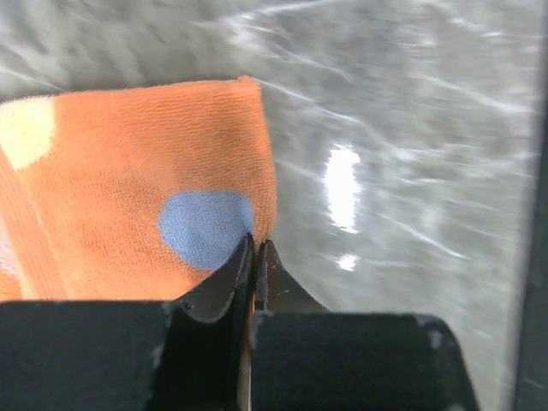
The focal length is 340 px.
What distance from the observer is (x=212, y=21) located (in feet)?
0.440

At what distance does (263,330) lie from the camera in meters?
0.033

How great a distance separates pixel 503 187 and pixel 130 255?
177 millimetres

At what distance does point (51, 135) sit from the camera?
0.449ft

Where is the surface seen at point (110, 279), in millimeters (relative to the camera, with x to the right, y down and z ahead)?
(-75, 33, 153)

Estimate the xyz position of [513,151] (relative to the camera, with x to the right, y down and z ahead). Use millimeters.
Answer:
(111, -26, 153)

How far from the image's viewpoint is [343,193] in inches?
6.11

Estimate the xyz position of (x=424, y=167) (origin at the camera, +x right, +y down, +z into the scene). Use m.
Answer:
(0.070, -0.019, 0.153)

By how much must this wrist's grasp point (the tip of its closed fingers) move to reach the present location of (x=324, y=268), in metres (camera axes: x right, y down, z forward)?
(0.032, 0.012, 0.016)

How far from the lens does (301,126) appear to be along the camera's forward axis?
0.480 ft

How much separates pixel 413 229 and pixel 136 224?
0.423 feet

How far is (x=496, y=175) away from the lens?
15.6cm

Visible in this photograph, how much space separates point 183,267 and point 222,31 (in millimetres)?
103

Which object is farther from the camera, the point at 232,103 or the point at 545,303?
the point at 545,303

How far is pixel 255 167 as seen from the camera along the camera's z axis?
14.4cm

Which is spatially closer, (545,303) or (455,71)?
(455,71)

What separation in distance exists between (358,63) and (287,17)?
1.37 inches

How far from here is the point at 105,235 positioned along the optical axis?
0.149m

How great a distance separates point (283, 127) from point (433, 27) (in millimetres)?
74

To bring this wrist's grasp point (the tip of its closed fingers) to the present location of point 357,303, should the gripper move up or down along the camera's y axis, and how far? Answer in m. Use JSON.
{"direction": "down", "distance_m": 0.031}

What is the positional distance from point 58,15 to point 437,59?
15.6cm

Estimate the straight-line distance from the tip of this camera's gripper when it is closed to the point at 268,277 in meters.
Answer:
0.051

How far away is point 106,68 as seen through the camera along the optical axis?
0.137m

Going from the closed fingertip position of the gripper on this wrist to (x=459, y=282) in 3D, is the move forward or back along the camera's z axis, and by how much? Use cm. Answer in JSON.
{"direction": "forward", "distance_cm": 2.1}
